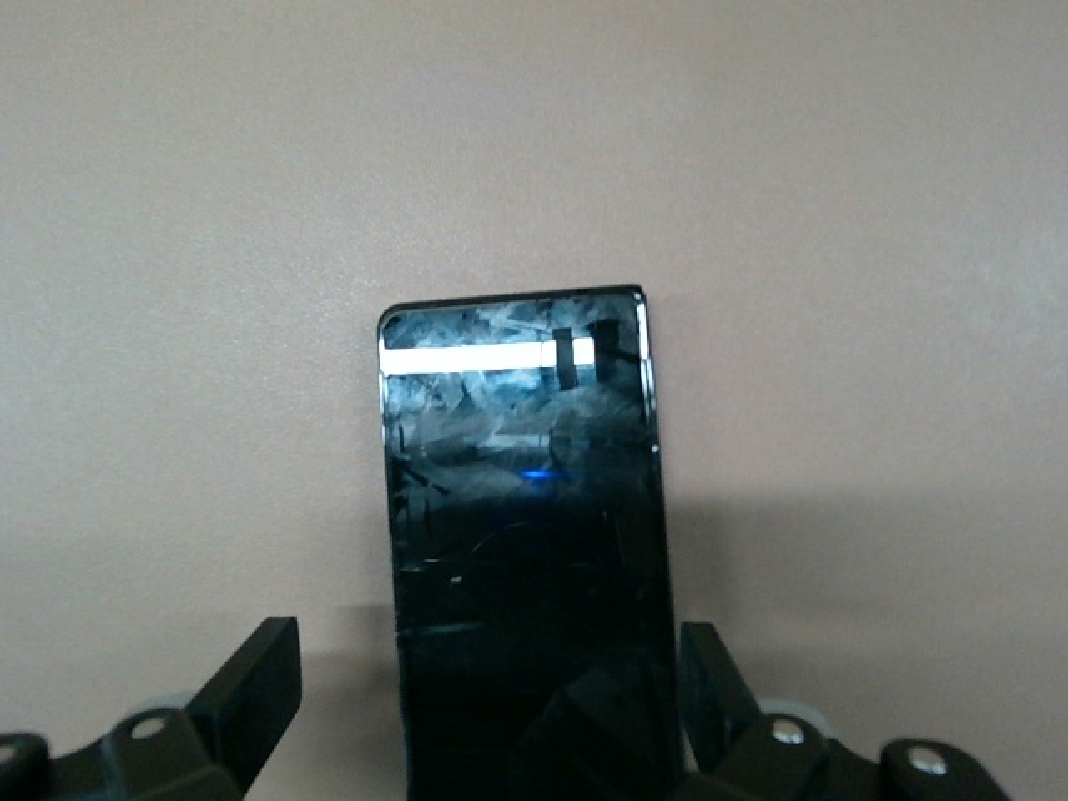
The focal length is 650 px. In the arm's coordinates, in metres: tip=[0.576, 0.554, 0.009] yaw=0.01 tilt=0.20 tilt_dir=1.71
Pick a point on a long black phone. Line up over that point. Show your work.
Long black phone: at (524, 551)
Spot straight below the gripper: (497, 632)
Offset right in the picture ≈ 0.008 m
Offset up in the picture ≈ 0.022 m
Picture right, in the arm's axes = (cos(yaw), sin(yaw)) = (cos(0.01), sin(0.01)) = (1.000, 0.010)
Picture up, in the arm's axes = (-sin(yaw), cos(yaw)) = (-0.010, 1.000)
Move = offset right * picture right + offset up * picture up = 0.008 * (1.000, 0.010) + 0.022 * (-0.010, 1.000) = (0.008, 0.022) m
Target = tip + move = (0.576, 0.554) + (0.008, 0.022) = (0.584, 0.576) m
Distance to move = sqrt(0.008^2 + 0.022^2) = 0.023 m
Lined up before the move (within 0.02 m)? 0.023 >= 0.02, so no
